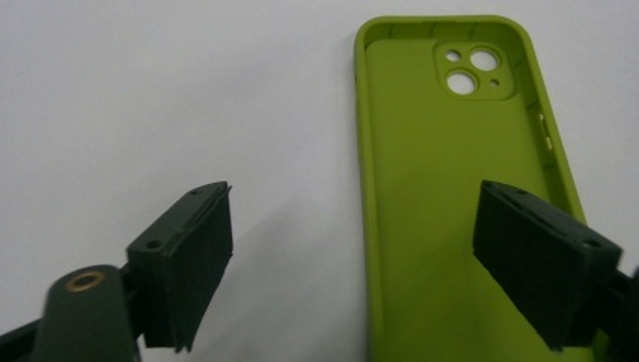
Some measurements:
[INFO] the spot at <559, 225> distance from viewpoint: 0.067 meters.
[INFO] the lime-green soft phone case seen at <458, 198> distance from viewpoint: 0.127 meters.
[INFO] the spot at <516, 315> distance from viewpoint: 0.112 meters.
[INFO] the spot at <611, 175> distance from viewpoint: 0.130 meters.
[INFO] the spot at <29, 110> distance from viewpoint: 0.146 meters.
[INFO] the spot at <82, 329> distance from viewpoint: 0.049 meters.
